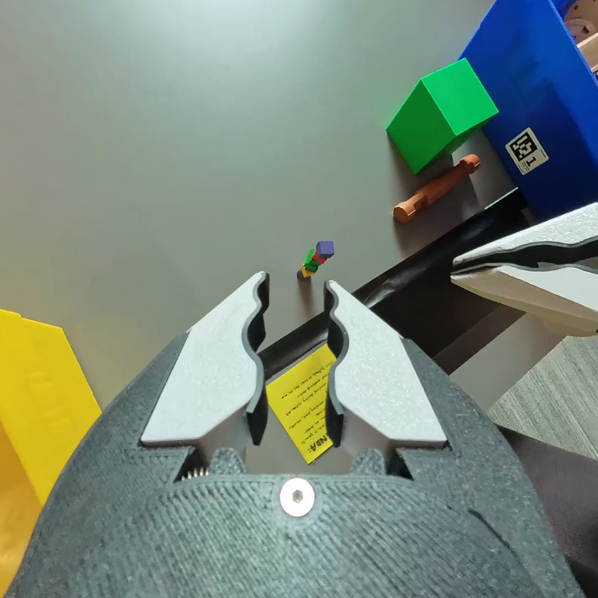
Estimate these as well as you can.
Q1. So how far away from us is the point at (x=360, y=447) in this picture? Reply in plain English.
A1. Roughly 69 mm.

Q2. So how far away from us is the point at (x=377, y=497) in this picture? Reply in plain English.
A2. Roughly 49 mm.

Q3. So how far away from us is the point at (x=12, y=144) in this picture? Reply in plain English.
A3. Roughly 232 mm.

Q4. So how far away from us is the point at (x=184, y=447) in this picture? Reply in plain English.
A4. Roughly 61 mm.

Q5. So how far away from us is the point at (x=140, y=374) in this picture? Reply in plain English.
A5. Roughly 80 mm.

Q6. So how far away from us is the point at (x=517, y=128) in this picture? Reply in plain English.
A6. Roughly 308 mm.

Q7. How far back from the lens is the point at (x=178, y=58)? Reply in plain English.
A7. 274 mm or so.

